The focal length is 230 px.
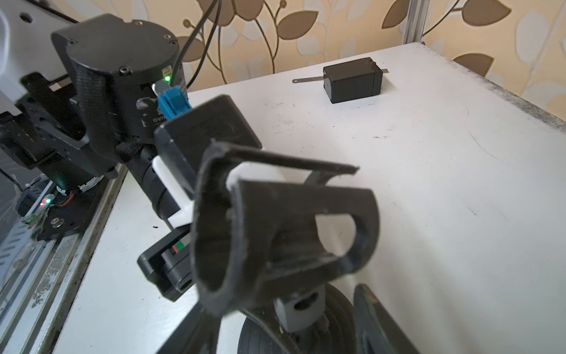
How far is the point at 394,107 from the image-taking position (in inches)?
16.86

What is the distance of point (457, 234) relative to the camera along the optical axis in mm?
260

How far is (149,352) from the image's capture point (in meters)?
0.227

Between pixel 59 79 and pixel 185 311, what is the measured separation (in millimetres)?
227

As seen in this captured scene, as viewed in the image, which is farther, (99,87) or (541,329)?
(541,329)

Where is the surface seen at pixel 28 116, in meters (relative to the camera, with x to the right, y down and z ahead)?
(-0.208, -0.046, 0.189)

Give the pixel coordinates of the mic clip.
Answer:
(280, 226)

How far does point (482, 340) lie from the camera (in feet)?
0.654

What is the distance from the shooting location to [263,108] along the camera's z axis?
487 millimetres

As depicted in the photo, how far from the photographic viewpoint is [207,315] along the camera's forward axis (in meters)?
0.080

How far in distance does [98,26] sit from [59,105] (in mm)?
83

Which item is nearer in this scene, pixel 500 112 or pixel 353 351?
pixel 353 351

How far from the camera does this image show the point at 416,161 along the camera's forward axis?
33.7 centimetres

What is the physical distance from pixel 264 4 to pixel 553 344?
26.63 inches

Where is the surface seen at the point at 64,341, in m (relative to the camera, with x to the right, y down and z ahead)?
(-0.221, 0.155, 0.244)

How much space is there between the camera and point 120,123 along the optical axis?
0.519ft

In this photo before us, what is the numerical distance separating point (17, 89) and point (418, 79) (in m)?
0.586
